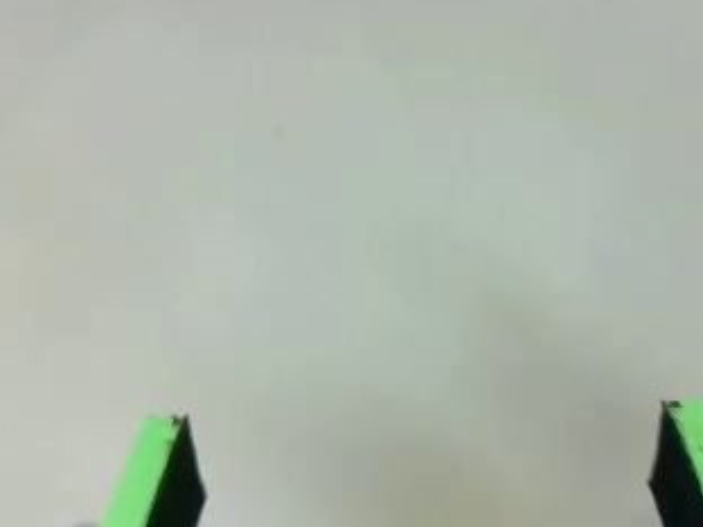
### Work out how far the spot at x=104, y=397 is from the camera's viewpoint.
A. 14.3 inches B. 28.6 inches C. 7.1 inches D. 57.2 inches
A

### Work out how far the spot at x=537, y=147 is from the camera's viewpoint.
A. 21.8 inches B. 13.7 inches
B

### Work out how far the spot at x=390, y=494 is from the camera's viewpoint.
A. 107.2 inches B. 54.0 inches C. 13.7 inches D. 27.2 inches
C

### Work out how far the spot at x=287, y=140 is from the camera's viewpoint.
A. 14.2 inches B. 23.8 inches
A

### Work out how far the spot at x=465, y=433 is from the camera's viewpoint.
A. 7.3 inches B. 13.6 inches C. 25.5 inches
B

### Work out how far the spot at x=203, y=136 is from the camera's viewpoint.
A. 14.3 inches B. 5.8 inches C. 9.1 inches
A

